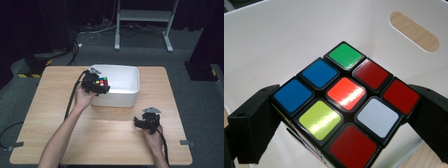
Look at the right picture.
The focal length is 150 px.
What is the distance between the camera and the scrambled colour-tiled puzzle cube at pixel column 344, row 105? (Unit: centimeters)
7.5 centimeters
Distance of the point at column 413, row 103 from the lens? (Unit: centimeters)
7.9 centimeters
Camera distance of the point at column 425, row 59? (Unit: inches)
8.9 inches
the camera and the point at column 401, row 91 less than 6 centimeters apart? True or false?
False
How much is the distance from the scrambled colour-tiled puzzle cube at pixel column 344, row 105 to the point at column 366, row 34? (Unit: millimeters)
239 millimeters
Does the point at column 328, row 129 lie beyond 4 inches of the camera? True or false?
False
